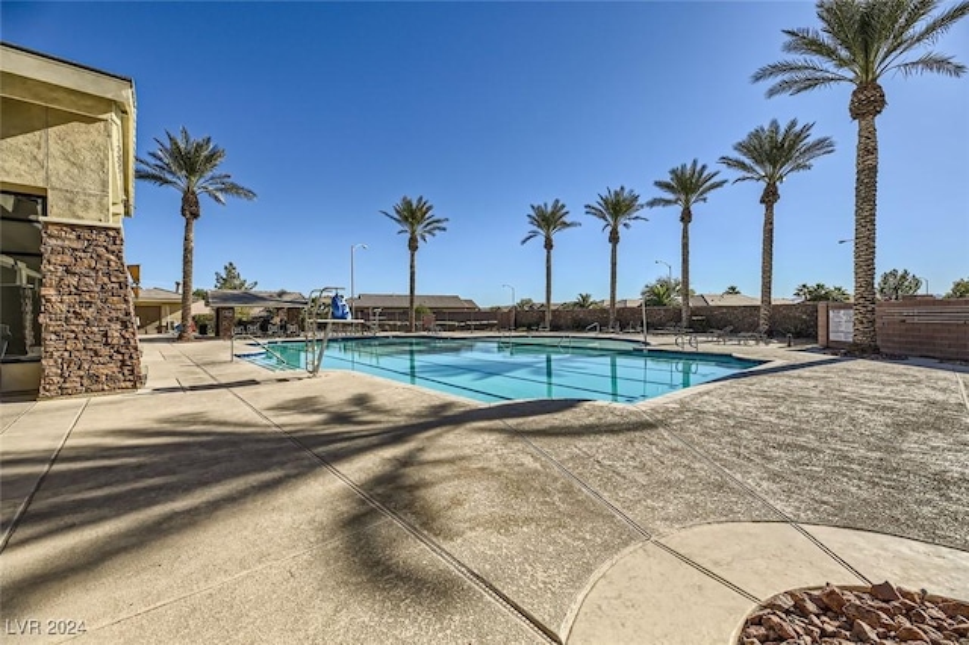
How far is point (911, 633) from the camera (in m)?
1.775
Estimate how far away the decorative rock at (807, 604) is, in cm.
197.0
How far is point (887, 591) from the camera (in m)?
2.029
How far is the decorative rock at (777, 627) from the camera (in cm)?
180.3
